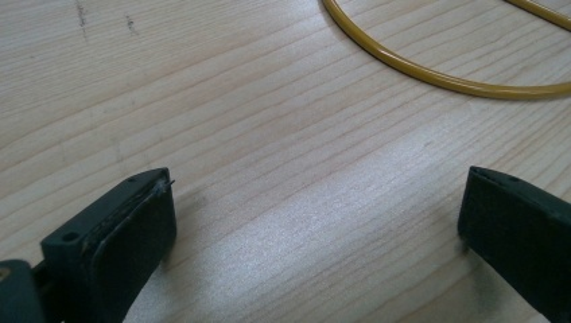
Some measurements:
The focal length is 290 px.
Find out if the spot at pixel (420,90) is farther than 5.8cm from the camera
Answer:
Yes
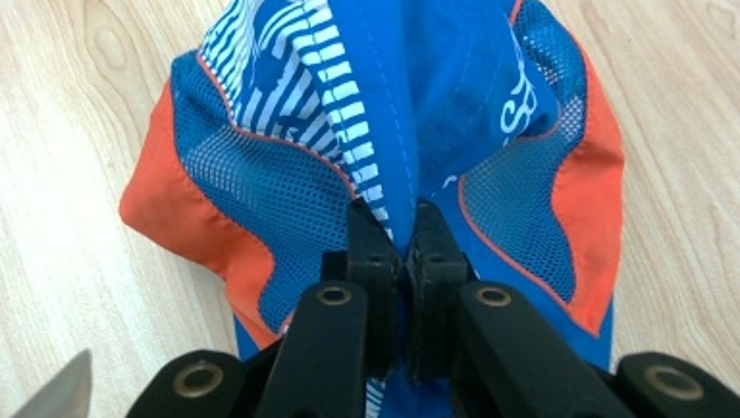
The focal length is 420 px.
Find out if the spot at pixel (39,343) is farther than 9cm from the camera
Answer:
Yes
